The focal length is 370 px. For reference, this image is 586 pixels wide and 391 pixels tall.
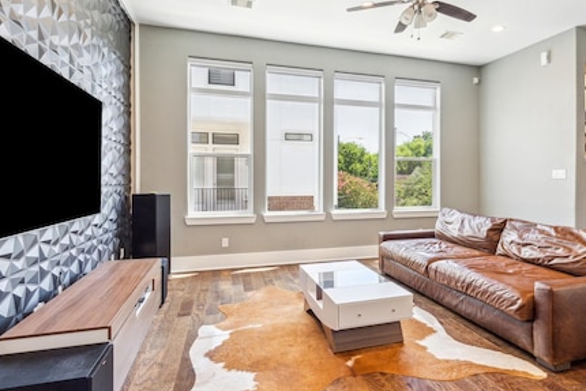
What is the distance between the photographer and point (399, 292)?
8.77ft

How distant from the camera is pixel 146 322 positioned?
2.84 metres

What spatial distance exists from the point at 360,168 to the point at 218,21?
109 inches

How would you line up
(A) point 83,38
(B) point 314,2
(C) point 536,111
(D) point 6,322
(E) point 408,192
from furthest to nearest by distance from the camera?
1. (E) point 408,192
2. (C) point 536,111
3. (B) point 314,2
4. (A) point 83,38
5. (D) point 6,322

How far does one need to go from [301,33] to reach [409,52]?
1.76 metres

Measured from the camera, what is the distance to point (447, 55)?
5.48 m

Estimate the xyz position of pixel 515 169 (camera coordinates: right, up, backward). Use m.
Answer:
(3.44, 0.40, -5.26)

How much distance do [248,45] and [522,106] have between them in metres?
4.09

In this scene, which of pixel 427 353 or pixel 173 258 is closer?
pixel 427 353

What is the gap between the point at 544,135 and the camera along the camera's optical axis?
471cm

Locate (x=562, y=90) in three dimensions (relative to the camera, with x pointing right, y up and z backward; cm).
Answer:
(355, 139, -438)

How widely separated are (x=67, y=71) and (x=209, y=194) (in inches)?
98.0

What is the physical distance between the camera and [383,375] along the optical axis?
89.9 inches

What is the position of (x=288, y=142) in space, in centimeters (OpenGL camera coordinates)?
(-4, 77, -536)

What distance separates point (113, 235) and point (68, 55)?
184 cm

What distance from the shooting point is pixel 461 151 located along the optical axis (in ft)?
19.5

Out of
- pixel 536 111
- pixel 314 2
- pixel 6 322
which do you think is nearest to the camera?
pixel 6 322

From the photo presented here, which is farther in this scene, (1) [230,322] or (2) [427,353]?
(1) [230,322]

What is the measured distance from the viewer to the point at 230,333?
305 cm

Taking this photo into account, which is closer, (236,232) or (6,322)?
(6,322)

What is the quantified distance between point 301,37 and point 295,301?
11.4 ft

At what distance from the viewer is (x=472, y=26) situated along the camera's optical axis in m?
4.35

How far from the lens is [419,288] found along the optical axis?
143 inches
